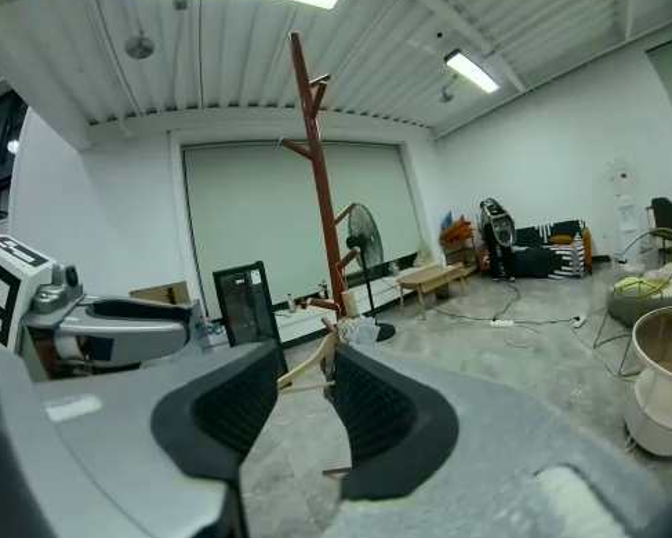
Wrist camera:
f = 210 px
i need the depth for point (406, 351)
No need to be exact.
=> around 1.8 m
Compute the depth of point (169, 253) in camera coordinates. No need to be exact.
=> around 1.7 m
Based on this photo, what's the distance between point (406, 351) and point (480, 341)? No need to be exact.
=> around 0.6 m
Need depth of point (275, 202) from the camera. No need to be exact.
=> around 2.3 m
